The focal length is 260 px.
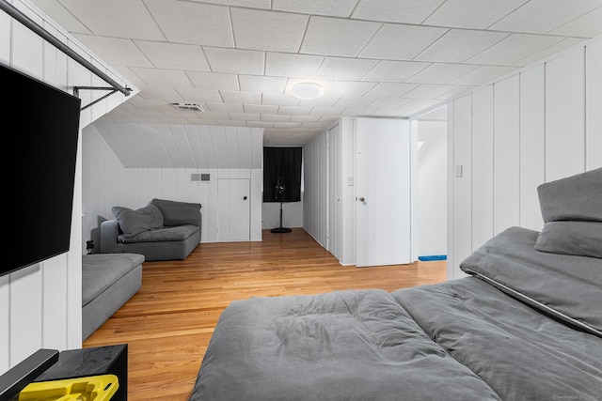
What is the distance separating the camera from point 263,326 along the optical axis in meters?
1.19

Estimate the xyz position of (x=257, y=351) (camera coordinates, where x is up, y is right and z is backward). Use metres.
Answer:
(-0.57, -0.16, -0.98)

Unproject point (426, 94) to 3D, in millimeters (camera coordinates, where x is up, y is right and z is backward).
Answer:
(1234, 1458, -3035)

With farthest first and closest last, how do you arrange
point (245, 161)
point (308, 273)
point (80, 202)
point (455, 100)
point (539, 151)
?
point (245, 161), point (308, 273), point (455, 100), point (539, 151), point (80, 202)

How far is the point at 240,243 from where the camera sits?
569cm

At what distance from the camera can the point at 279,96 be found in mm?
3055

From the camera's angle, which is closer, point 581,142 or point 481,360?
point 481,360

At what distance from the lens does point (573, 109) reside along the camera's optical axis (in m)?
1.97

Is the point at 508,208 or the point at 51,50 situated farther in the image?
the point at 508,208

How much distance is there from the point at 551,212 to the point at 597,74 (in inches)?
44.9

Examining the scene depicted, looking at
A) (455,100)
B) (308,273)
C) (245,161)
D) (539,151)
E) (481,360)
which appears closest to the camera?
(481,360)

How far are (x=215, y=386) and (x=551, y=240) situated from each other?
1.80 meters

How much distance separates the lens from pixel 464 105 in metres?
3.00

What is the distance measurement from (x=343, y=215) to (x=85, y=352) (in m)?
3.50

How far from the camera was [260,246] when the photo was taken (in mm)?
5457

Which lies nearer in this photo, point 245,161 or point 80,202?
point 80,202

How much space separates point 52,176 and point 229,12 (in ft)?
4.37

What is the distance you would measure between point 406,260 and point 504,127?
2498 mm

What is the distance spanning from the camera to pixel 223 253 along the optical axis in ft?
16.1

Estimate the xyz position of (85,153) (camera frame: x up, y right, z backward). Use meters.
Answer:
(0.75, -3.43, -4.15)

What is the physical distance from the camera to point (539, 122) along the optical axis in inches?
86.9

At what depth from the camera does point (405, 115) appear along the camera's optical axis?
411 centimetres

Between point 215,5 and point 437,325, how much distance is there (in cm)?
202
